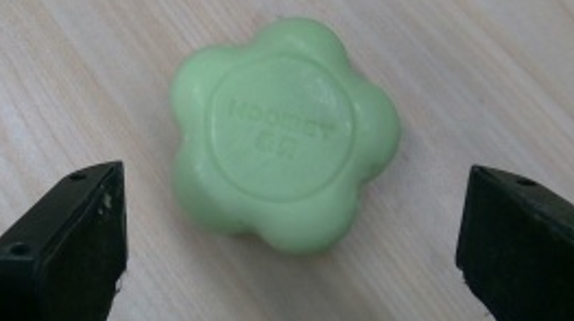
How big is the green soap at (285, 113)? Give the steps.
Physical size ≈ 6.1 cm
Opposite edges: (214, 230), (333, 36)
Apparent size = √((333 − 214)² + (230 − 36)²) = 228 px
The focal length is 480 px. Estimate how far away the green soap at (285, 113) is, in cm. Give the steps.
Distance = focal length × physical size ÷ apparent size = 480 × 6.1 ÷ 228 = 12.8 cm
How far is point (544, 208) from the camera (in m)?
0.076
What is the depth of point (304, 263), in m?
0.153
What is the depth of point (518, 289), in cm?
7.9
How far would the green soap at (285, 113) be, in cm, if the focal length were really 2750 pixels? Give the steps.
Distance = focal length × physical size ÷ apparent size = 2750 × 6.1 ÷ 228 = 73.6 cm
